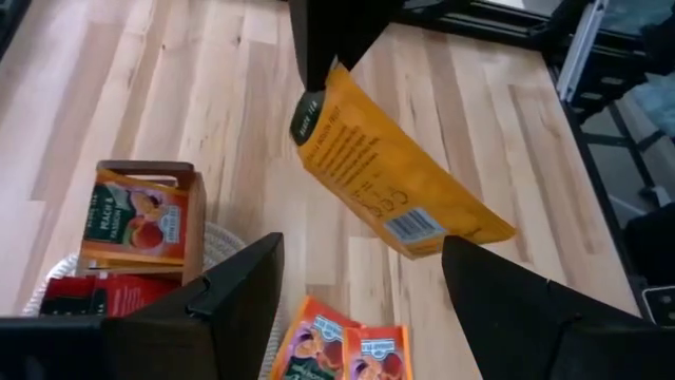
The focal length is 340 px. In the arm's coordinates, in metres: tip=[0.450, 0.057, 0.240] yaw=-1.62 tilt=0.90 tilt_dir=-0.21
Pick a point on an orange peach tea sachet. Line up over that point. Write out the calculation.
Orange peach tea sachet: pixel (308, 360)
Where the gripper would land: (301, 343)
Offset right in the picture ≈ 0.007 m
Offset up in the picture ≈ -0.014 m
Picture right, in the arm's axes = (cos(yaw), sin(yaw)) = (cos(-1.62), sin(-1.62)) = (-0.049, -0.999)
Picture up, in the arm's axes = (-sin(yaw), cos(yaw)) = (0.999, -0.049)
Move = offset right × picture right + offset up × picture up = 0.007 × (-0.049, -0.999) + (-0.014) × (0.999, -0.049) = (-0.014, -0.006) m
New position = tip + move = (0.450, 0.057) + (-0.014, -0.006) = (0.436, 0.051) m
Length of the move = √((-0.014)² + (-0.006)²) = 0.015 m
Lined up before moving (within 0.02 m)? 0.015 < 0.02, so yes
